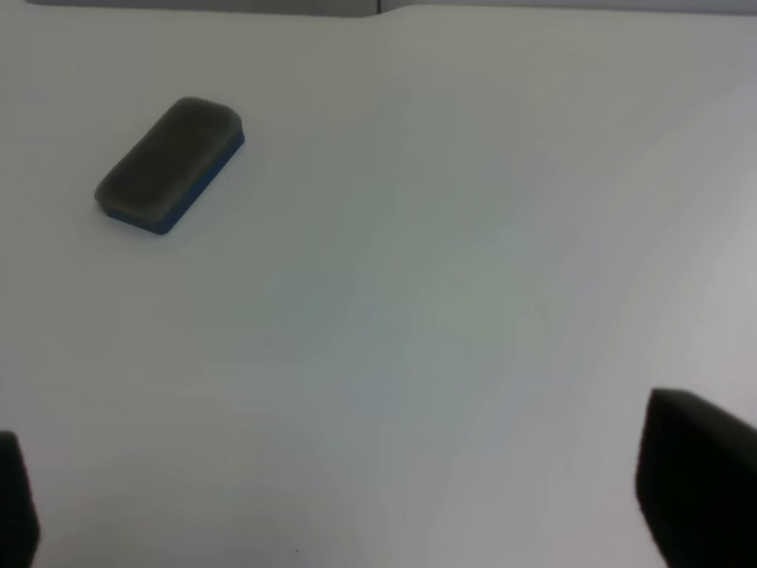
Please work out how wide the grey-and-blue eraser block seen at [150, 188] is. -> Roughly 0.06 metres
How much does the grey-and-blue eraser block seen at [150, 188] measure along its longest side? -> Roughly 0.11 metres
